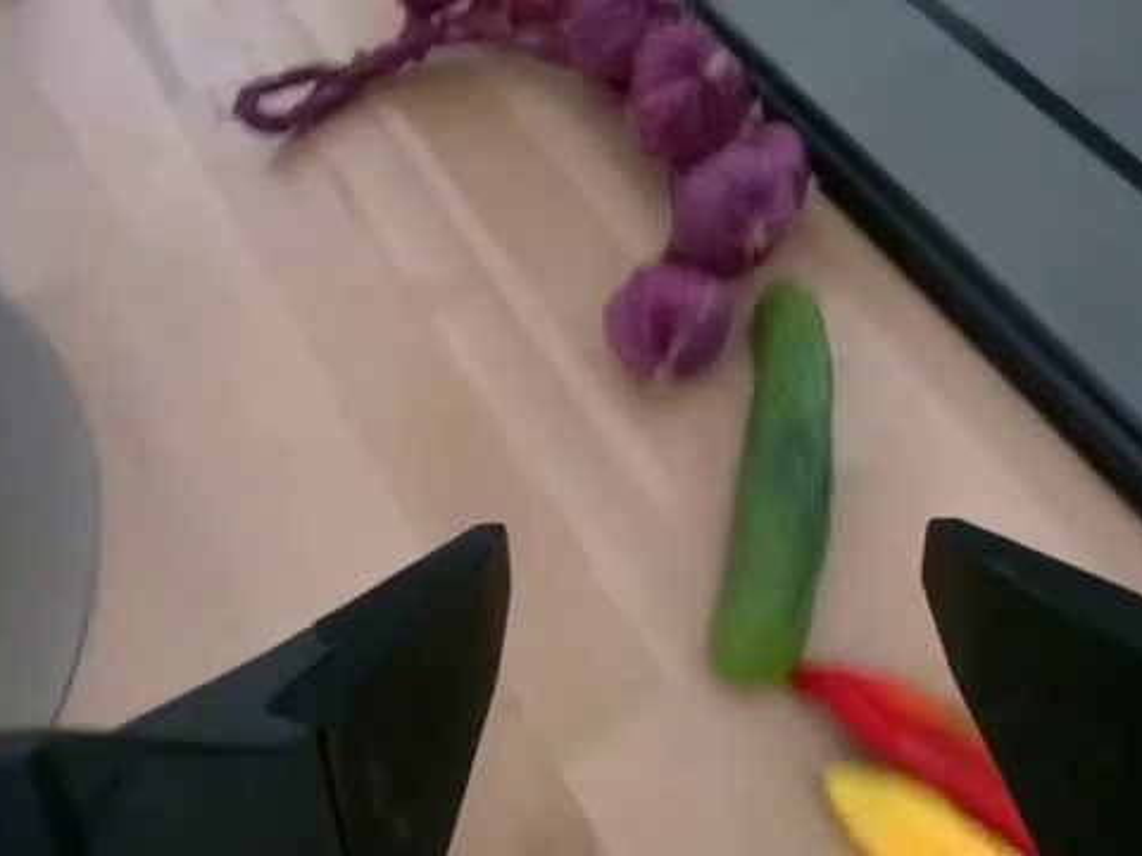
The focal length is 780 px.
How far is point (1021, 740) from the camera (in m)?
0.086
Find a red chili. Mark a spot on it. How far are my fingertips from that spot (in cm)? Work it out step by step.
Where the fingertips would meet: at (729, 560), depth ≈ 10.9 cm
Red chili: at (905, 726), depth ≈ 24.8 cm
Ahead = object depth - fingertip depth = 24.8 - 10.9 = 13.9 cm
Right of the fingertips ≈ 7.0 cm
Down from the fingertips ≈ 7.7 cm
Distance = √(ahead² + right² + down²) = √(13.9² + 7.0² + 7.7²) = 17.4 cm
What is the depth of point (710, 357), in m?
0.305
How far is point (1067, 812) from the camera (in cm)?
7.8
